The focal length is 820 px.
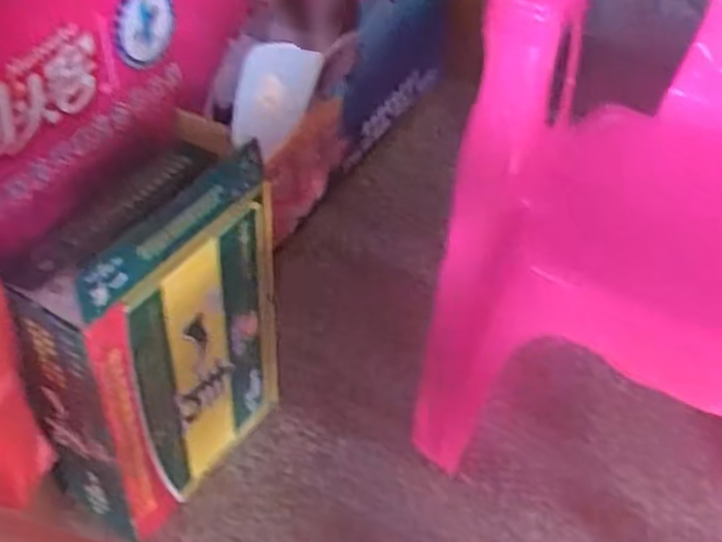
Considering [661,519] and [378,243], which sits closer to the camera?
[661,519]

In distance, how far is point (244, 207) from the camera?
82.6cm

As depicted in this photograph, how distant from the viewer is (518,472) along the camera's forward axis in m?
1.093

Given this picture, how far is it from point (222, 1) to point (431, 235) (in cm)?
63.4

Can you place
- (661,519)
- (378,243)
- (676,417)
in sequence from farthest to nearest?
1. (378,243)
2. (676,417)
3. (661,519)

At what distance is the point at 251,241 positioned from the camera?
0.876 m

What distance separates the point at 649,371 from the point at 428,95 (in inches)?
39.64

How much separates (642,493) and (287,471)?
1.522 feet

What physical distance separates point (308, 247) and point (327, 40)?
379 mm

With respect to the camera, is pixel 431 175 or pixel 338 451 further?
pixel 431 175

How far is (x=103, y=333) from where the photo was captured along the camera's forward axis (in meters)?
0.719

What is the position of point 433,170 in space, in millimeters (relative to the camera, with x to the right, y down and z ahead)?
(135, -188, 1537)

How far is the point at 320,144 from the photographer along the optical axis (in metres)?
1.209

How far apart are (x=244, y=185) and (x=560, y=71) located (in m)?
0.321

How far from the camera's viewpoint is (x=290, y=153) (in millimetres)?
1137

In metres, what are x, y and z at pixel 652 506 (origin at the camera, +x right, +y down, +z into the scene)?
(0.376, 0.303, 1.060)

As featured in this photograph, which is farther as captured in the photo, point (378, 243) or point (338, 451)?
point (378, 243)

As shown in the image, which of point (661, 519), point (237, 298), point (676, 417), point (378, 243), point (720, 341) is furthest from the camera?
point (378, 243)

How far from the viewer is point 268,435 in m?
1.098

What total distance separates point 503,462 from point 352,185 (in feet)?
1.799

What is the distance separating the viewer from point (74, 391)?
2.555 ft

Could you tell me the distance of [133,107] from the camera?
0.824 m

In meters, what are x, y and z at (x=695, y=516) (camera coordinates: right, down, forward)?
(0.428, 0.314, 1.052)
